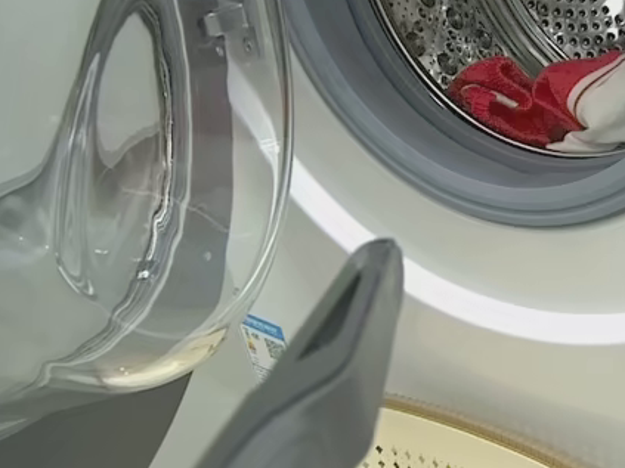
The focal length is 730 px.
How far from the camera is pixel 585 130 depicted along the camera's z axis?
0.459 metres

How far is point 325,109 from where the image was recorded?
1.669ft

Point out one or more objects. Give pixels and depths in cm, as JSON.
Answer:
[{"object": "clothes", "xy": [559, 101], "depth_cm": 47.3}]

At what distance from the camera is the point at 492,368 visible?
498 mm

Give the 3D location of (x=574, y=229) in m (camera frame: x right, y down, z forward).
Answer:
(0.152, -0.002, 0.413)

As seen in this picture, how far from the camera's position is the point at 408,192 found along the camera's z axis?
19.58 inches

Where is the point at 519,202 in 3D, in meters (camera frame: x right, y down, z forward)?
(0.123, -0.019, 0.431)

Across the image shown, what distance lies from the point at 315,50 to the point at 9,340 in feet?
0.929

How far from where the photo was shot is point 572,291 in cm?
43.5

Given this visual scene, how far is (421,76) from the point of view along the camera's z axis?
529 mm

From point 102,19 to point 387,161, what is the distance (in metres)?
0.245

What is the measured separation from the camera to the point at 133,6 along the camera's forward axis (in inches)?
11.47

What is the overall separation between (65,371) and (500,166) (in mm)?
287

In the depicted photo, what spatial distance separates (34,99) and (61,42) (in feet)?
0.072

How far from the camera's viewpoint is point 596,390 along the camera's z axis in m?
0.441
